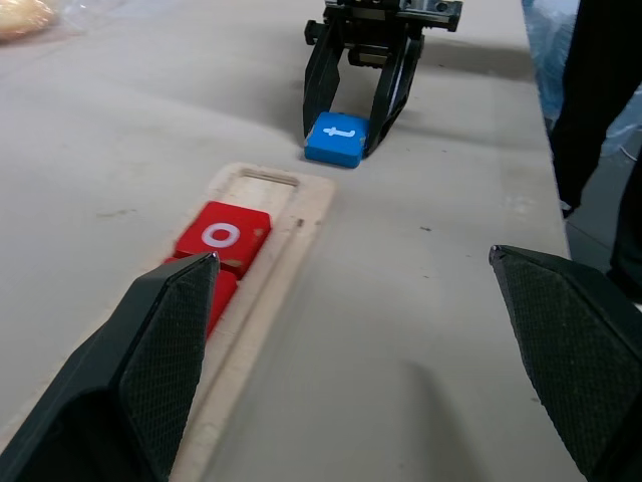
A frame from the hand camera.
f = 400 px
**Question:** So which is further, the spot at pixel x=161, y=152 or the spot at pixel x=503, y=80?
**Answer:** the spot at pixel x=503, y=80

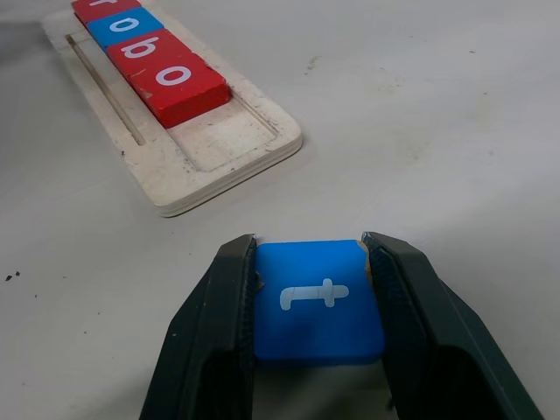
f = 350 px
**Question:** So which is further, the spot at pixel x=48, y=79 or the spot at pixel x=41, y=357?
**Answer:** the spot at pixel x=48, y=79

